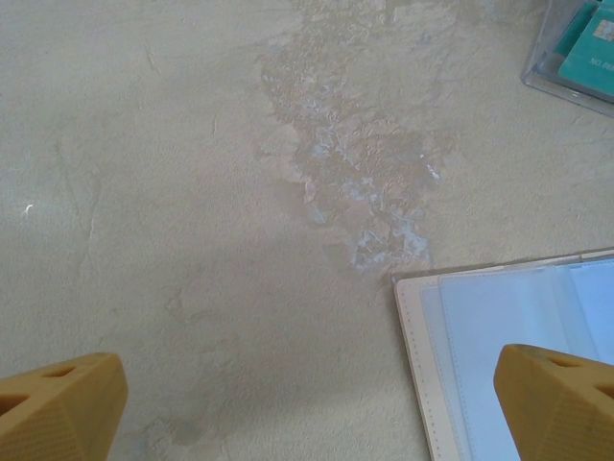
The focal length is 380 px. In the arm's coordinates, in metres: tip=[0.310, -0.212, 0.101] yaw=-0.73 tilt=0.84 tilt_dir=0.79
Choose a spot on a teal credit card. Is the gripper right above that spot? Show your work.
Teal credit card: pixel (587, 66)
Spot straight below the gripper: (296, 370)
Error right in the picture ≈ 0.168 m
Error up in the picture ≈ 0.166 m
Picture right, in the arm's axes = (cos(yaw), sin(yaw)) = (cos(-0.73), sin(-0.73)) = (0.745, -0.667)
Picture up, in the arm's axes = (-sin(yaw), cos(yaw)) = (0.667, 0.745)
Move = error right · picture right + error up · picture up = 0.168 · (0.745, -0.667) + 0.166 · (0.667, 0.745) = (0.236, 0.012) m
Target = tip + move = (0.310, -0.212) + (0.236, 0.012) = (0.546, -0.200) m
Length of the move = √(0.236² + 0.012²) = 0.236 m
Lined up (within 0.02 m)? 0.236 ≥ 0.02, so no
